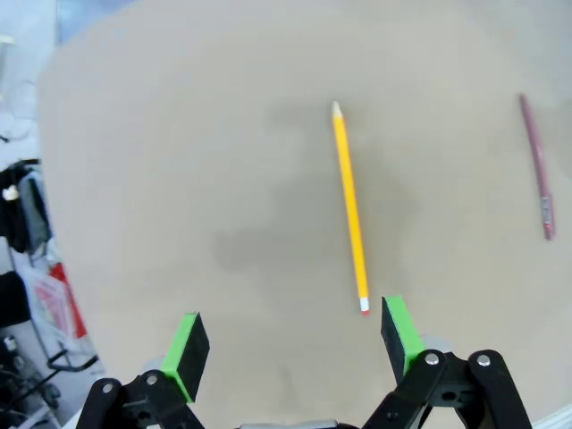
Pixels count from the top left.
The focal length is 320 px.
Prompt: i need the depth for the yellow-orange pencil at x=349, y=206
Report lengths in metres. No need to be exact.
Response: I'd say 0.26 metres.

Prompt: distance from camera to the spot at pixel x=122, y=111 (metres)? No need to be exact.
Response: About 0.28 metres from the camera.

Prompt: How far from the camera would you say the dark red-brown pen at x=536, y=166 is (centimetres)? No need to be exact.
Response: That's 23 centimetres.

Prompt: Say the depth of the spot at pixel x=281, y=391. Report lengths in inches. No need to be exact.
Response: About 12 inches.

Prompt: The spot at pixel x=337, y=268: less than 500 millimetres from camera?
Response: Yes.

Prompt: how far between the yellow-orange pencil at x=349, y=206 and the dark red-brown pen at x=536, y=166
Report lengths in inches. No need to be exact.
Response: ~7 inches

